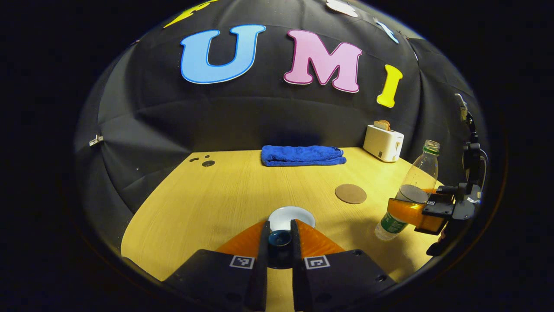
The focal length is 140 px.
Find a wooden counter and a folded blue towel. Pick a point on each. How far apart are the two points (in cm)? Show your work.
Wooden counter: pixel (216, 203), depth ≈ 32.3 cm
Folded blue towel: pixel (303, 155), depth ≈ 60.5 cm
Offset across the image ≈ 30.5 cm
Depth offset = 60.5 − 32.3 = 28.2 cm
Total distance = √(offset across the image² + depth offset²) = √(30.5² + 28.2²) = 41.5 cm
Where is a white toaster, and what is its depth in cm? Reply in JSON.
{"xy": [383, 142], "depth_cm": 52.0}
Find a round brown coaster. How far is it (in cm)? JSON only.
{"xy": [350, 193], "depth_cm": 35.7}
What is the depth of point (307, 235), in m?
0.102
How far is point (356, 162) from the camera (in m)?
0.548
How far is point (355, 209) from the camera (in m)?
0.295
